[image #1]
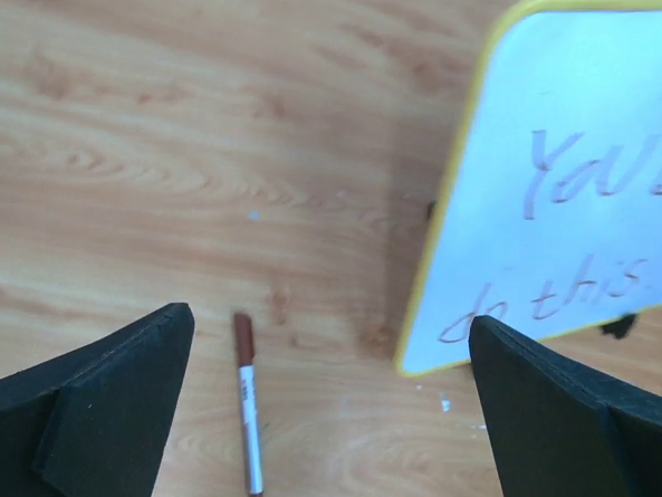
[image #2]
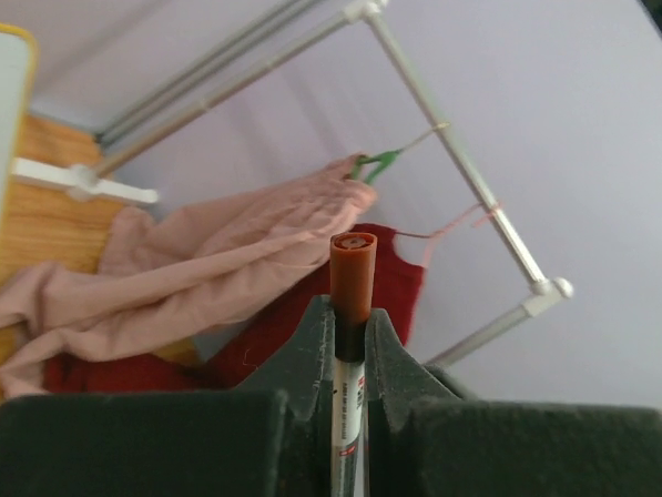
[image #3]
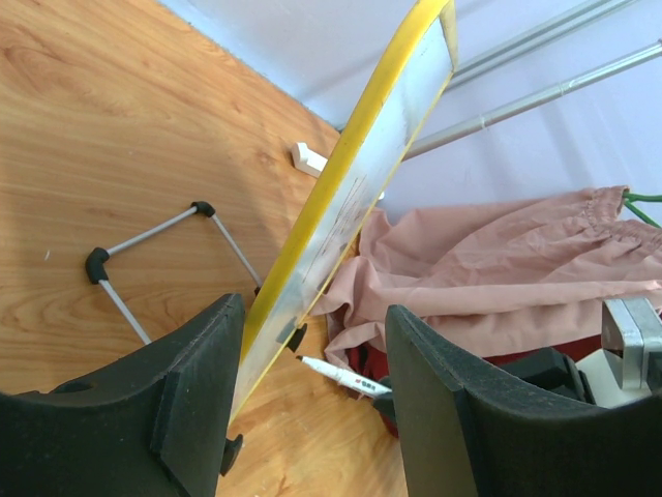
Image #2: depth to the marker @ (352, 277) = 11.8 centimetres
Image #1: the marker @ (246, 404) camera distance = 36.3 centimetres
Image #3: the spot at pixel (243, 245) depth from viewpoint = 45.5 centimetres
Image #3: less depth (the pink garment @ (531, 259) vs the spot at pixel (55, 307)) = The spot at pixel (55, 307)
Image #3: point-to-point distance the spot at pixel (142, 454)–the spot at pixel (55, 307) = 23.0 centimetres
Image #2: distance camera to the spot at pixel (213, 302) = 49.6 centimetres
